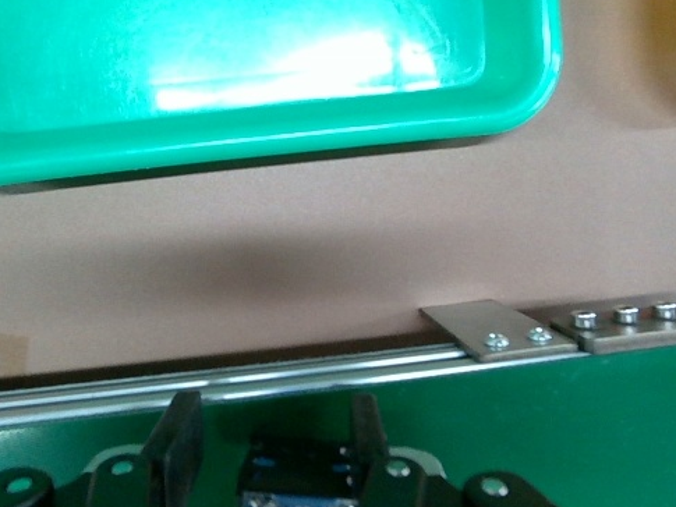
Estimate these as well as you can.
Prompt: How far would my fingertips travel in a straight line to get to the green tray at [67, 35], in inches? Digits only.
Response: 7

